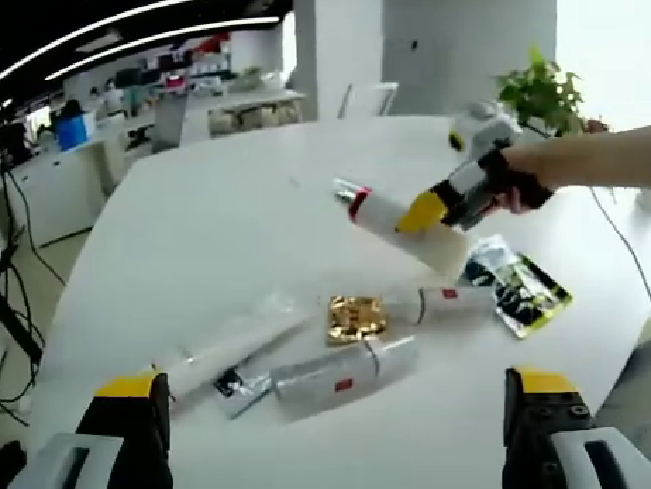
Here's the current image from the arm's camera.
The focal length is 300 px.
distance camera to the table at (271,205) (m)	0.51
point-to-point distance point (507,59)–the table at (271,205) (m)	2.50
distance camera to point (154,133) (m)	1.77
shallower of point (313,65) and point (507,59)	point (507,59)
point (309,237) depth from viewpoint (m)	0.42
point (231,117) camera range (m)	3.97
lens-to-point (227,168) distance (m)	0.69
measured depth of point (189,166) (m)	0.73
